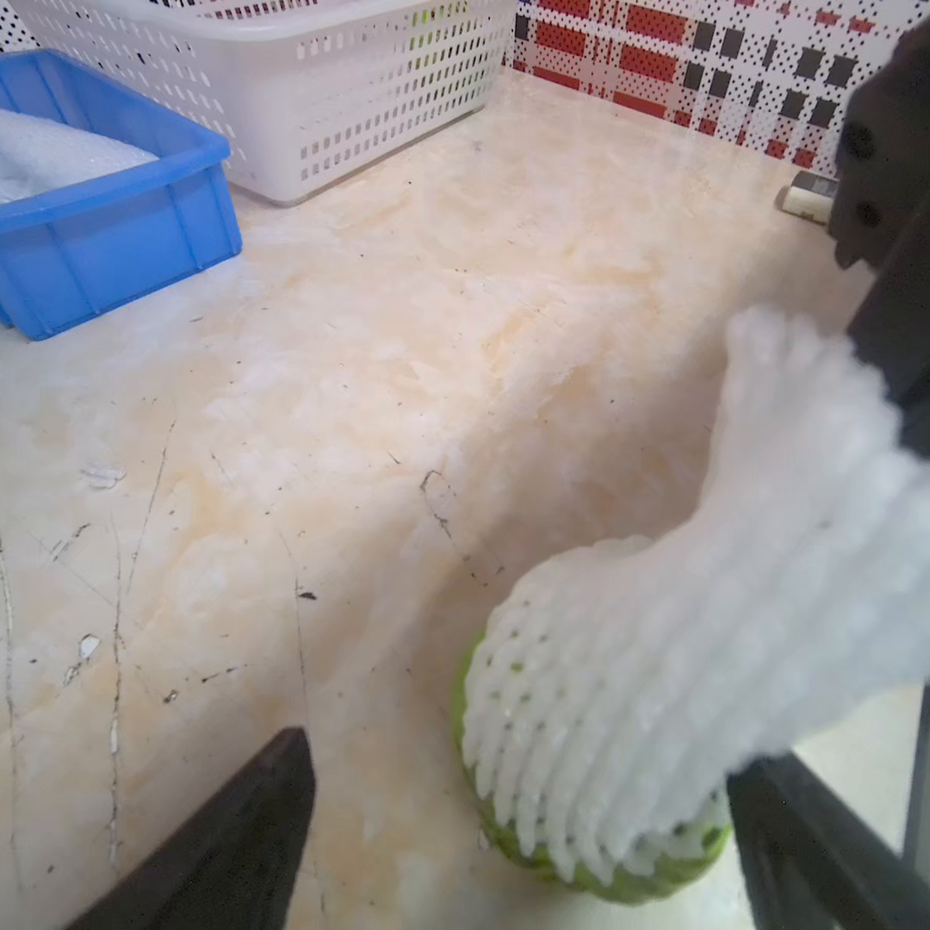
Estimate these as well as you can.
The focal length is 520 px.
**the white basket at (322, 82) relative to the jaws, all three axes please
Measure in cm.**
12.1 cm to the left, 13.6 cm up, 32.1 cm forward.

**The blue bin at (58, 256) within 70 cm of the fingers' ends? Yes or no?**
Yes.

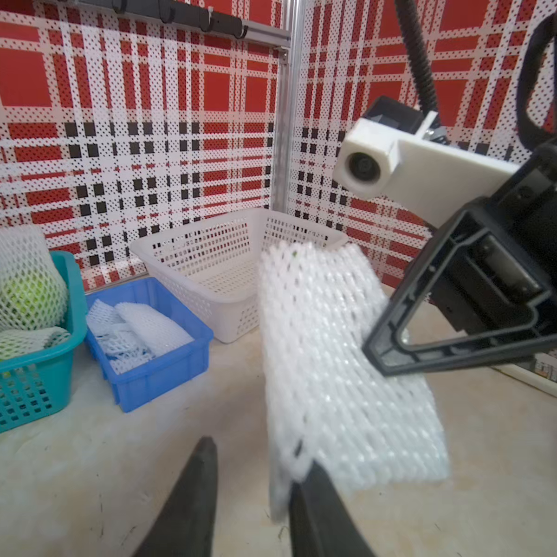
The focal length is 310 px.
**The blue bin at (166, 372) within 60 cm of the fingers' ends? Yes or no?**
Yes.

